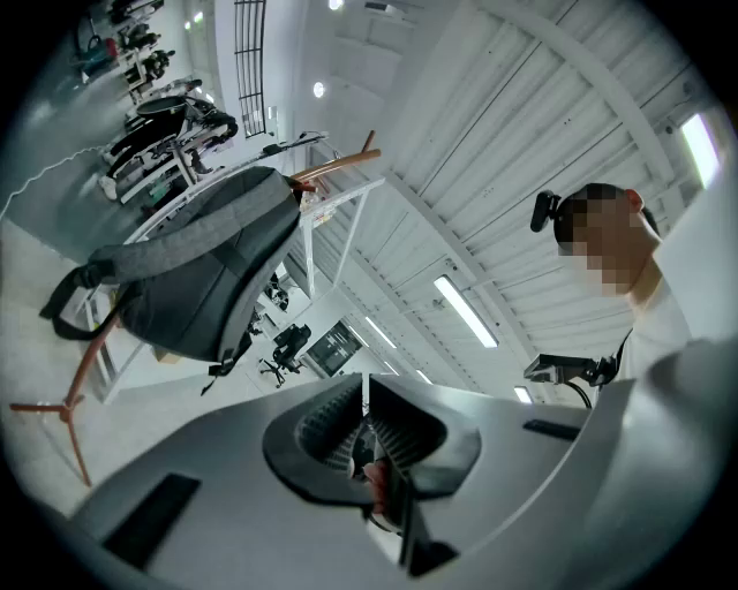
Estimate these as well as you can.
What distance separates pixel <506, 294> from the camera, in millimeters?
1755mm

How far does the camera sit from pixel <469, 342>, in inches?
111.3in

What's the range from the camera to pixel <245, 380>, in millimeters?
2050mm

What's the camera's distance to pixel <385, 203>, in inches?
87.1in

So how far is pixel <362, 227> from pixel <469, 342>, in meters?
2.824m

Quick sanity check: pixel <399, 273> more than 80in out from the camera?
yes

